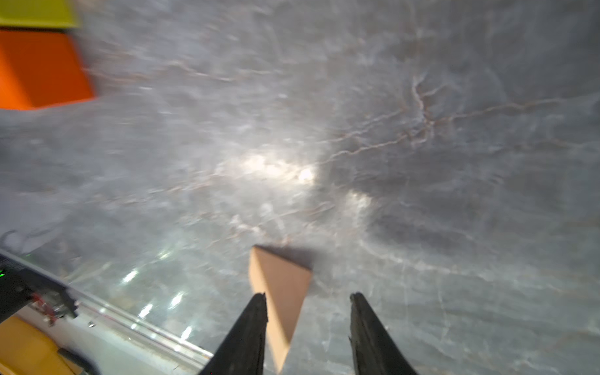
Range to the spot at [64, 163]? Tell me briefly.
161 millimeters.
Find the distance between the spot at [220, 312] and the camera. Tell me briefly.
The camera is 196 millimeters from the spot at [220, 312].
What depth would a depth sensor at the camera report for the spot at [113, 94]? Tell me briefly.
Roughly 116 millimeters.
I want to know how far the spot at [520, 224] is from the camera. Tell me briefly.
Around 87 millimeters.
